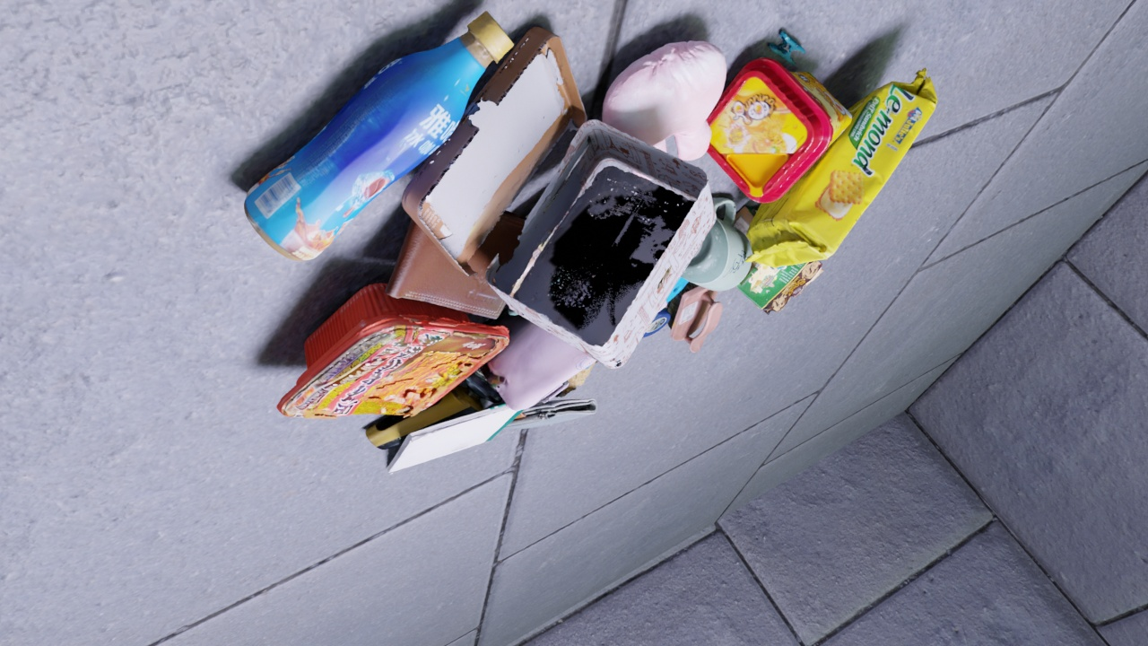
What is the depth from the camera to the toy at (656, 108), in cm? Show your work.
Edges: (707, 41), (658, 149)
Actual size across the line of sight ≈ 10.9 cm
Size in pixels = √((707 - 658)² + (149 - 41)²) = 119 px
Focal length ≈ 820 px
Distance from the camera = focal length × actual size / size in pixels = 820 × 10.9 / 119 = 75.1 cm
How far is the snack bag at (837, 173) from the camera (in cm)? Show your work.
Edges: (930, 78), (754, 263)
Actual size across the line of sight ≈ 28.9 cm
Size in pixels = √((930 - 754)² + (263 - 78)²) = 255 px
Distance from the camera = focal length × actual size / size in pixels = 820 × 28.9 / 255 = 92.9 cm
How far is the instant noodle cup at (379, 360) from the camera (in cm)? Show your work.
Edges: (305, 342), (508, 342)
Actual size across the line of sight ≈ 19.3 cm
Size in pixels = 508 - 305 = 203 px
Distance from the camera = focal length × actual size / size in pixels = 820 × 19.3 / 203 = 78.0 cm
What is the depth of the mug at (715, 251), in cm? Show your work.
Edges: (732, 199), (698, 286)
Actual size across the line of sight ≈ 11.3 cm
Size in pixels = √((732 - 698)² + (286 - 199)²) = 93 px
Distance from the camera = focal length × actual size / size in pixels = 820 × 11.3 / 93 = 99.6 cm
